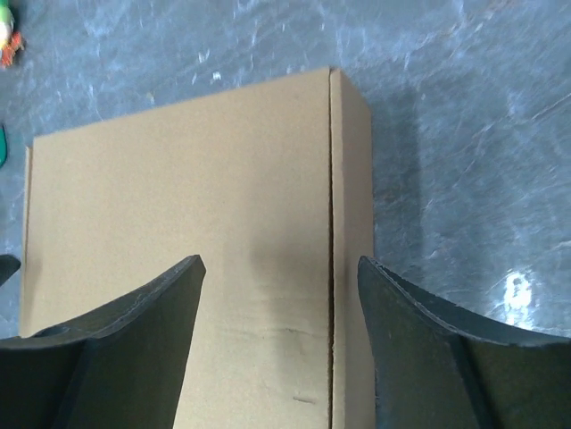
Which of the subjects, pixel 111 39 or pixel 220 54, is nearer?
pixel 220 54

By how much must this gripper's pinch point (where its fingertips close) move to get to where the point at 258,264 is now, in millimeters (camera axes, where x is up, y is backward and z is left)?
(-3, -19, 10)

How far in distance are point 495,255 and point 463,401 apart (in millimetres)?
134

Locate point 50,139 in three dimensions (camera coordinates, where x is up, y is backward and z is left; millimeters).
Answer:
(58, -264, 178)

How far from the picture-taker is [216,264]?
0.180 meters

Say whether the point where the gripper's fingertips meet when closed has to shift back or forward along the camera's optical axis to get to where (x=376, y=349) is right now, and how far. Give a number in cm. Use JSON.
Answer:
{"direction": "back", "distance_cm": 2.7}

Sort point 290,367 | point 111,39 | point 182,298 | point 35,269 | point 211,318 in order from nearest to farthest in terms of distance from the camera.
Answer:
point 182,298, point 290,367, point 211,318, point 35,269, point 111,39

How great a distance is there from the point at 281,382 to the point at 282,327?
0.080 feet

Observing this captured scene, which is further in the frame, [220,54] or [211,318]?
[220,54]

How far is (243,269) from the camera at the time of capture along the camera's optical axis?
0.565 feet

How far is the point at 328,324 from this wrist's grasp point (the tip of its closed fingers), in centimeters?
3.4

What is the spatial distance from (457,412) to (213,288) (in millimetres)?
132

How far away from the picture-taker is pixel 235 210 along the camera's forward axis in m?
0.177

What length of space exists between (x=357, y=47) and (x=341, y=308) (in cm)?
16.2

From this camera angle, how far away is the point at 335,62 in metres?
0.224

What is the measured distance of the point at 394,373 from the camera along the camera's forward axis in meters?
0.103

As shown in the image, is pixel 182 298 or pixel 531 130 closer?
pixel 182 298

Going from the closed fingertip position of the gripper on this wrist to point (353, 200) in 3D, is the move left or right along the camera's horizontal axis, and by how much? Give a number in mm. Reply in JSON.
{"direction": "right", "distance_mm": 36}

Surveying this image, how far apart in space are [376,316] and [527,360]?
75 mm

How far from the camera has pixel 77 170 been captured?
24.4 cm

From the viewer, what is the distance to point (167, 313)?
0.105 metres

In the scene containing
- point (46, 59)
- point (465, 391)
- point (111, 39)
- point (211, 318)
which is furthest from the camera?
point (46, 59)

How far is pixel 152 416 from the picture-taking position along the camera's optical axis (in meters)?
0.093

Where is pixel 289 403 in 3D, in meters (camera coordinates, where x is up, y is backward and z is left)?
(-0.084, -0.155, -0.003)

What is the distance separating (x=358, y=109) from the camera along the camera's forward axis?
182mm

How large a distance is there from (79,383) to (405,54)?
0.712ft

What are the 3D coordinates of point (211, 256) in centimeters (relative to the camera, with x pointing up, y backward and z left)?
(-2.2, -18.2, 3.7)
